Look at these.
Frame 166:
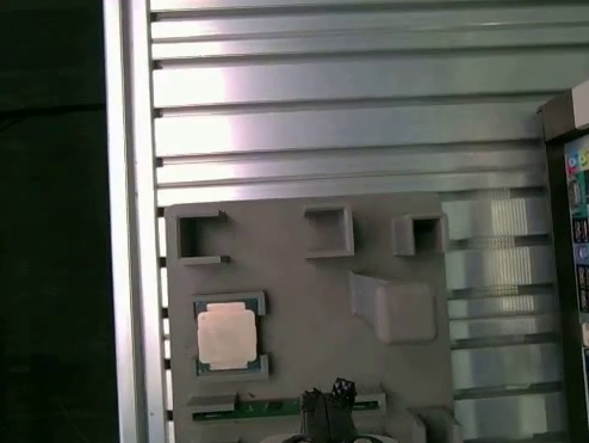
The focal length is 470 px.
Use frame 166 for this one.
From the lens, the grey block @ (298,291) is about 369 mm away.
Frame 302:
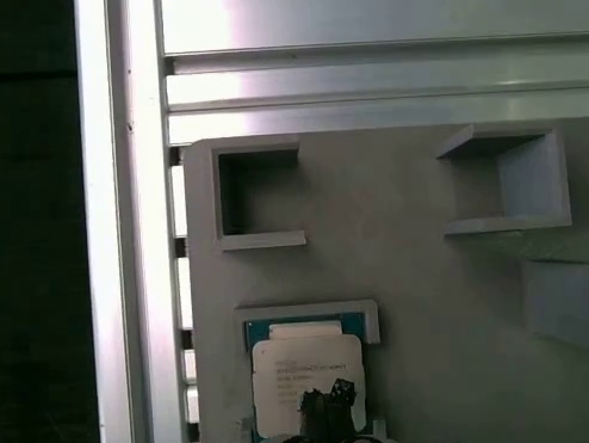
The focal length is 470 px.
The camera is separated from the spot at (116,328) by 203 mm.
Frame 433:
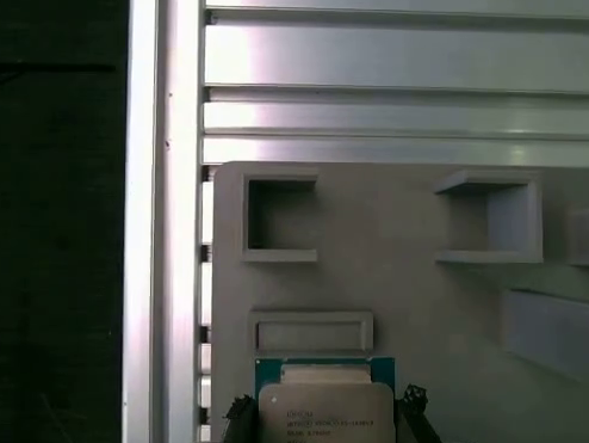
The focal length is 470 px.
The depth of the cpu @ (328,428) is 147 mm.
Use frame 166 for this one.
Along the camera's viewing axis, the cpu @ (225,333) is 351 mm out.
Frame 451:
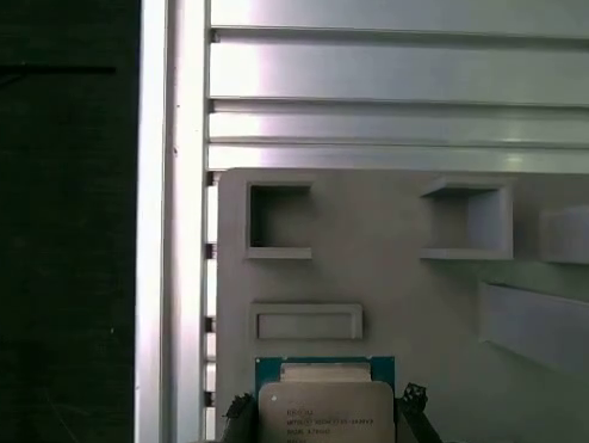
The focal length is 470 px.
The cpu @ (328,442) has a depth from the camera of 147 mm.
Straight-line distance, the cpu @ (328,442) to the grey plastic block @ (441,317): 129 mm.
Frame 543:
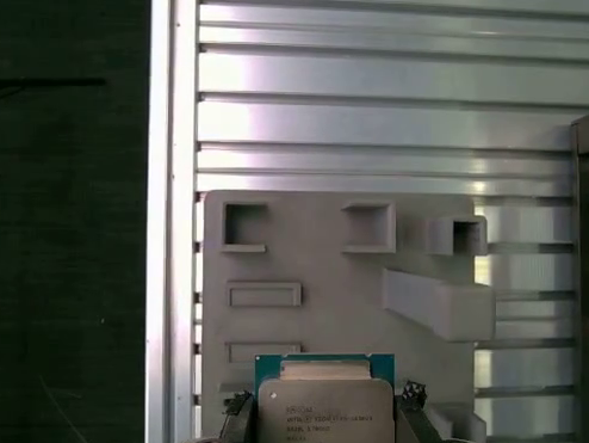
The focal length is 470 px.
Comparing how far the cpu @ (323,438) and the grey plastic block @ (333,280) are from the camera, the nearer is the cpu.
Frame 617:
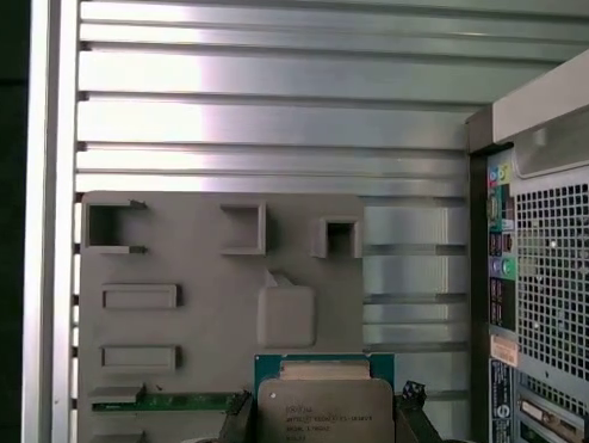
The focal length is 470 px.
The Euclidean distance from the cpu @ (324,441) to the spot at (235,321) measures 227 mm.
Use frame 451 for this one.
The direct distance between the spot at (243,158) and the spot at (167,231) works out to 58 mm.
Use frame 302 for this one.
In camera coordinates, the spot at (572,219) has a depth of 204 mm.
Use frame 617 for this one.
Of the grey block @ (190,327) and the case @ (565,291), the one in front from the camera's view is the case.
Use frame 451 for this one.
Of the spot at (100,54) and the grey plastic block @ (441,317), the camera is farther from the spot at (100,54).
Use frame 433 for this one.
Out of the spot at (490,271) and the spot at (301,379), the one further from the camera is the spot at (490,271).
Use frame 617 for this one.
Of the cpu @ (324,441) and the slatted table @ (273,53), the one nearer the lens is the cpu.
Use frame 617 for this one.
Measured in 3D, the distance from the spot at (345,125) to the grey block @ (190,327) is 202 mm.
